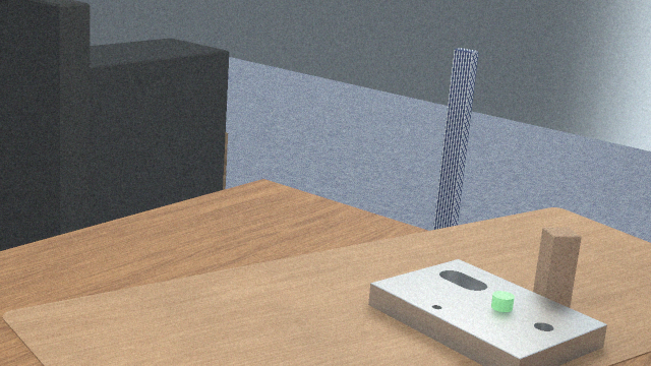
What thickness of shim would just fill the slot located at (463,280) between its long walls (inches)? 0.9
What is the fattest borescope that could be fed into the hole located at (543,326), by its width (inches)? 0.6
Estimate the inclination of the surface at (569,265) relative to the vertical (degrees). 0
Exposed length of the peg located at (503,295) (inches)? 0.4
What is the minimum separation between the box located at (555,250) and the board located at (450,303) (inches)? 0.3
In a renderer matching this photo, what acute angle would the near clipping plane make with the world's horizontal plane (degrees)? 73
